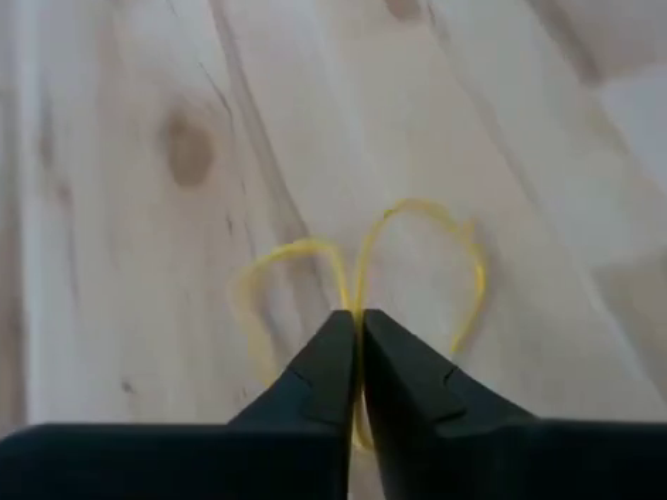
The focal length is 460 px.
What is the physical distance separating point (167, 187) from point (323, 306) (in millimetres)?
74

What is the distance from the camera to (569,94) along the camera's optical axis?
18.0 centimetres

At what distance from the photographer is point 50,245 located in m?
0.159

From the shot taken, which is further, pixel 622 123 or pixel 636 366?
pixel 622 123

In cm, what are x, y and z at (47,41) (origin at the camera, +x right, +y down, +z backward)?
(-12.9, -9.4, -20.1)

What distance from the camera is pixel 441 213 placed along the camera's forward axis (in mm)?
161

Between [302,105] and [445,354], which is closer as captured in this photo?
[445,354]

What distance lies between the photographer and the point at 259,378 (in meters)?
0.139

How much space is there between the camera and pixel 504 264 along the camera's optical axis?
15.2 centimetres

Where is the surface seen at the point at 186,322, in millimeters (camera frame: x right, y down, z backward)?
(-48, 23, -147)

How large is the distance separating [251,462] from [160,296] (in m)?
0.126

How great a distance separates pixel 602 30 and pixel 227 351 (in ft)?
0.647

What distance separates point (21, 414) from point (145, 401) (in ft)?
0.126

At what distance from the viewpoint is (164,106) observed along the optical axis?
18.3 centimetres

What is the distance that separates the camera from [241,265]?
0.506ft

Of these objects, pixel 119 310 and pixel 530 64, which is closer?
pixel 119 310

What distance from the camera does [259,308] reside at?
5.83 inches
